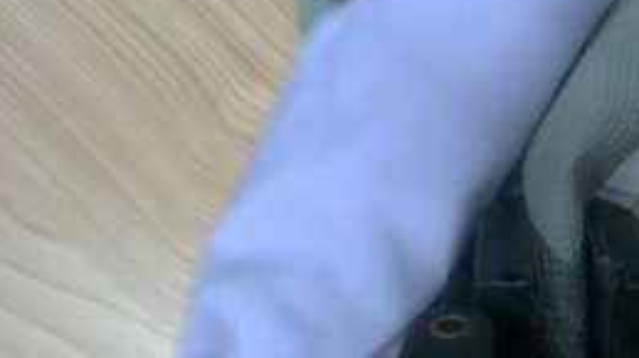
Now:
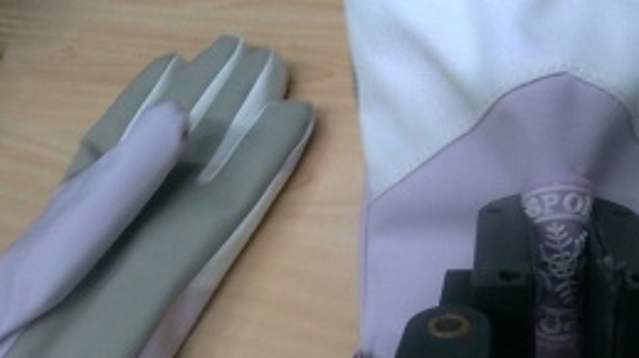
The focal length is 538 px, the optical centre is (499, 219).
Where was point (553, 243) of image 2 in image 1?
moved
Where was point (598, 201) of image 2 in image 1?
moved
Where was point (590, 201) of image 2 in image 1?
moved
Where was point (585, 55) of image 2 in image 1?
out of view
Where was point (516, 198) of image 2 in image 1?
moved
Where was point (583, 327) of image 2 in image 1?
moved
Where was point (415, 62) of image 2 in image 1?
out of view
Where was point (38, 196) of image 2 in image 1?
out of view
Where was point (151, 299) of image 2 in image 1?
out of view
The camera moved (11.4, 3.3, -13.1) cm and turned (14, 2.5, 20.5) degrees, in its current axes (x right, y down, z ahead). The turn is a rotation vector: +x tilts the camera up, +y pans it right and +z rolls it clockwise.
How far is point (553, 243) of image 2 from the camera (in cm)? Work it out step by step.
Match in image 1: it moved, so can't triangulate
Depth ≈ 9.6 cm
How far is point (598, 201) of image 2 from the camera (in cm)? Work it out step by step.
Match in image 1: it moved, so can't triangulate
Depth ≈ 10.8 cm
